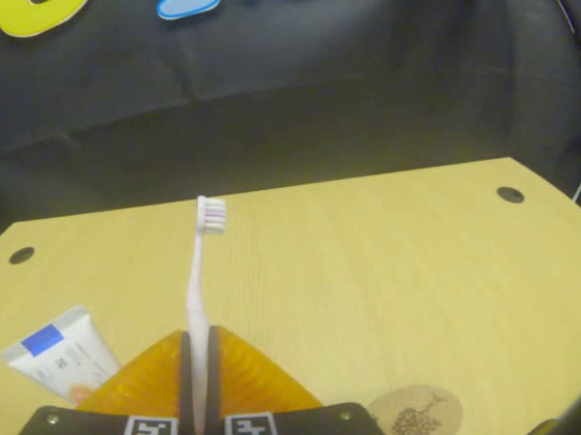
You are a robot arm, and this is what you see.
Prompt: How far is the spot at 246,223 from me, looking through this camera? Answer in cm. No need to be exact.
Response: 47 cm

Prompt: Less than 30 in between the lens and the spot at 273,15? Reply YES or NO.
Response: YES

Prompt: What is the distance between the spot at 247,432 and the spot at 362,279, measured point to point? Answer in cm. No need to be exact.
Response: 28 cm

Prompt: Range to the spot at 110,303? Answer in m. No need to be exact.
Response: 0.33 m

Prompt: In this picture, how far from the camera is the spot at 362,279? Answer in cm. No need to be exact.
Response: 33 cm

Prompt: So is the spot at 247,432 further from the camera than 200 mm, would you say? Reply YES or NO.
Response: NO

